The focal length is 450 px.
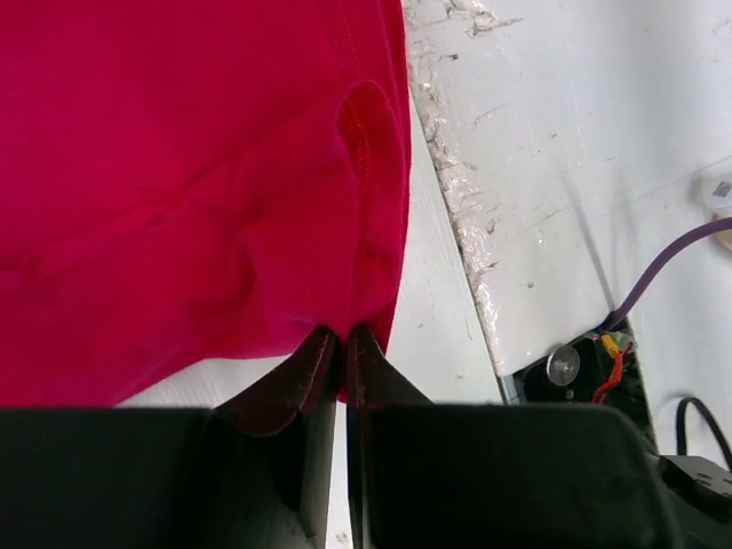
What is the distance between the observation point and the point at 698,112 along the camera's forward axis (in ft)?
1.15

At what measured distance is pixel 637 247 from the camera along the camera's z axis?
13.54 inches

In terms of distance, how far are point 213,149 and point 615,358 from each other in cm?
28.6

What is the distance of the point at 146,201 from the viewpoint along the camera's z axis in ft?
0.67

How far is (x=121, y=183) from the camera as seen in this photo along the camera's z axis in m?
0.20

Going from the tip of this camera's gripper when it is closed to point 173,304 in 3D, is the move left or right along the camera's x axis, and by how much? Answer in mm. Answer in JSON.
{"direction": "left", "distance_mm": 83}

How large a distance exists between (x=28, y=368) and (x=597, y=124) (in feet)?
1.23

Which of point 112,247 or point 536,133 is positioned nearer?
point 112,247

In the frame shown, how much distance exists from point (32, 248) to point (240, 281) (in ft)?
0.30

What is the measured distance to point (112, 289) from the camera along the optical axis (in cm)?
20.4

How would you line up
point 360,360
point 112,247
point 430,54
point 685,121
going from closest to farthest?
1. point 360,360
2. point 112,247
3. point 430,54
4. point 685,121

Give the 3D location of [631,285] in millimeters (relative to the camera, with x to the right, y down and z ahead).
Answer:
(211, 3, 345)

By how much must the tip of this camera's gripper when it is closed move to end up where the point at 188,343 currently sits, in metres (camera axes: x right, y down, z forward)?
(-0.078, 0.013, 0.066)

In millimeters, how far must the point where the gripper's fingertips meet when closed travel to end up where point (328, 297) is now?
13

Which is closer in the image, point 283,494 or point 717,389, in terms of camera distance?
point 283,494

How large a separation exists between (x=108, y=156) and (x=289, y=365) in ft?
0.51

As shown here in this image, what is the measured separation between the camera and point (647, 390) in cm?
36.5

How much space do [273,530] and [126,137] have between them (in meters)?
0.19

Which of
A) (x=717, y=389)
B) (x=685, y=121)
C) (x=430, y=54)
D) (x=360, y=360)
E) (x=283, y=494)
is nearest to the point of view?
(x=283, y=494)

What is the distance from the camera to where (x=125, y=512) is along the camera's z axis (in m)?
0.03

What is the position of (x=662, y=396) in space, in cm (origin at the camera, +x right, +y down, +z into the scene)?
(25.4, 9.6, 37.2)

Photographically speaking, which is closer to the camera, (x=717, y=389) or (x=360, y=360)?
(x=360, y=360)

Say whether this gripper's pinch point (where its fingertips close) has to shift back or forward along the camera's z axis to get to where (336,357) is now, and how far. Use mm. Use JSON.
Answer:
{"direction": "back", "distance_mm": 25}

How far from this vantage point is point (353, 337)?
0.417ft

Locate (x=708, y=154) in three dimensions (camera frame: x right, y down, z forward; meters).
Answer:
(0.283, -0.103, 0.360)

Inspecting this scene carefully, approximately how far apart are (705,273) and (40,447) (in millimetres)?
466

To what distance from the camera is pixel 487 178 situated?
290mm
